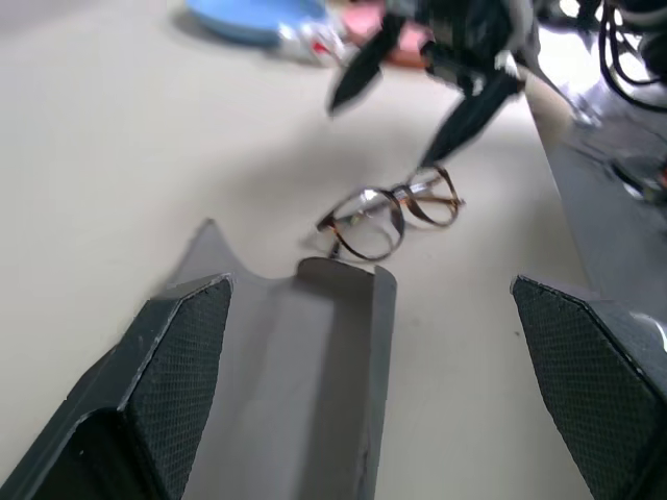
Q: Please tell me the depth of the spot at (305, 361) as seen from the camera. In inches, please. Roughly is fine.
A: It's about 8in away.
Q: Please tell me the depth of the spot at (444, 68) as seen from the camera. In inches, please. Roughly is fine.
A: It's about 11in away.
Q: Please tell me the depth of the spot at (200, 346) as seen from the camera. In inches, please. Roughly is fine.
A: It's about 3in away.
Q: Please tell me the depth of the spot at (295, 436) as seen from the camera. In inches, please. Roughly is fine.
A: It's about 7in away.
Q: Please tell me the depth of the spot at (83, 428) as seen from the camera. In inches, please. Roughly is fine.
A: It's about 2in away.
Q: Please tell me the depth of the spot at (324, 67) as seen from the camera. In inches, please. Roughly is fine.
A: It's about 19in away.
